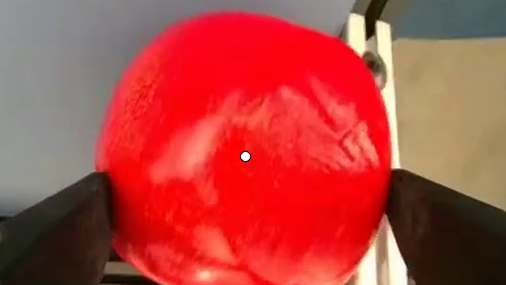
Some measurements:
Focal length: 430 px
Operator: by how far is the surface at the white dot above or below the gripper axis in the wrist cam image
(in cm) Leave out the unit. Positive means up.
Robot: 1.7
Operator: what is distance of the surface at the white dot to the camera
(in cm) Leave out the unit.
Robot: 9.0
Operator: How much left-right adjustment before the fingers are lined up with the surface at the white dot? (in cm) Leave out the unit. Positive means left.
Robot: 0.2
